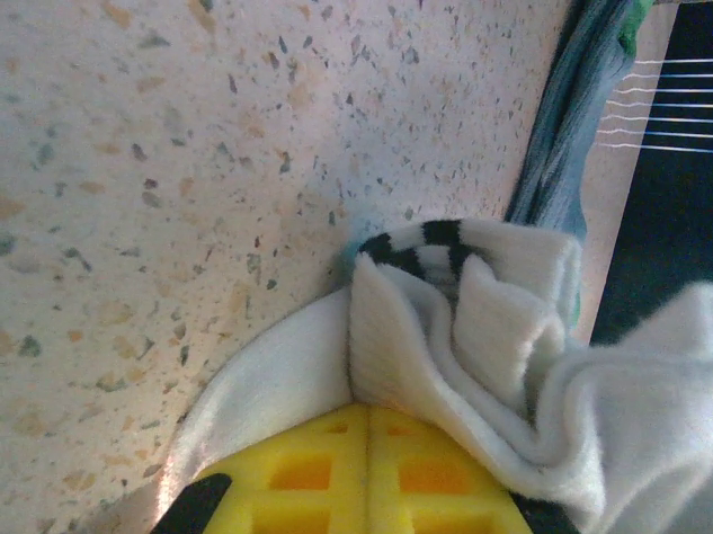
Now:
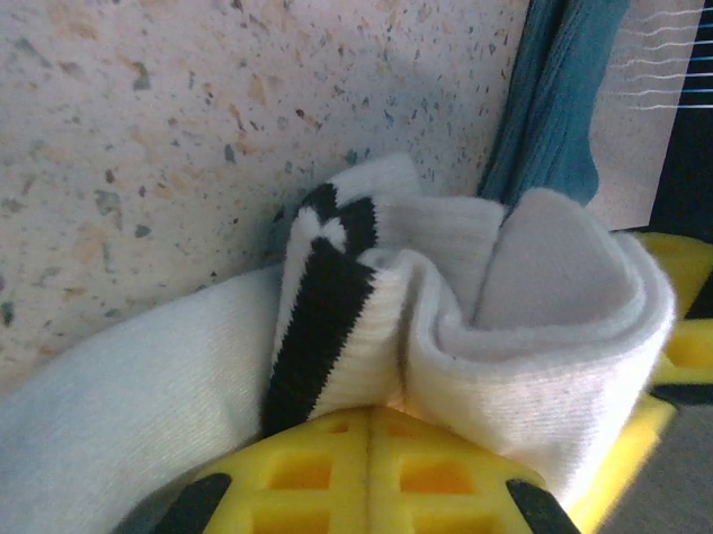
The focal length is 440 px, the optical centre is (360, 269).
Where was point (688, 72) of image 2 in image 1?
[650, 116]
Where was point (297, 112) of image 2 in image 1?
[378, 180]
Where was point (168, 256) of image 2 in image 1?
[285, 302]
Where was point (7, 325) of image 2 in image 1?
[183, 362]
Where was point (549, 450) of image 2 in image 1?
moved
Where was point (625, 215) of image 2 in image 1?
[596, 246]
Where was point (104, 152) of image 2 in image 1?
[256, 223]
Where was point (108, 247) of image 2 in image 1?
[250, 297]
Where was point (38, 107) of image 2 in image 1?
[224, 193]
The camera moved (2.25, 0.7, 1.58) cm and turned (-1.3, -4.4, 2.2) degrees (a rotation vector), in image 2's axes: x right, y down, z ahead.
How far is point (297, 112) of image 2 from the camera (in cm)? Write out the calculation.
Same point in image 1: (378, 180)
Lens distortion: small
Without the rotation = (378, 180) rotated by (1.3, 4.4, -2.2) degrees = (409, 168)
Disparity in x = 409 - 297 = 112 px
Pixels from centre = 409 - 360 = 49 px
Depth = (focal length * move right - pixels from centre * move ahead) / disparity = (440 * 2.25 - 49 * 1.58) / 112 = (990 - 77.42) / 112 = 912.58 / 112 = 8.1 cm
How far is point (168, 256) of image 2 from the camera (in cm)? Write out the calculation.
Same point in image 1: (285, 302)
Lens distortion: small
Without the rotation = (285, 302) rotated by (1.3, 4.4, -2.2) degrees = (321, 294)
Disparity in x = 321 - 168 = 153 px
Pixels from centre = 321 - 360 = -39 px
Depth = (focal length * move right - pixels from centre * move ahead) / disparity = (440 * 2.25 - (-39) * 1.58) / 153 = (990 - (-61.62)) / 153 = 1051.62 / 153 = 6.9 cm
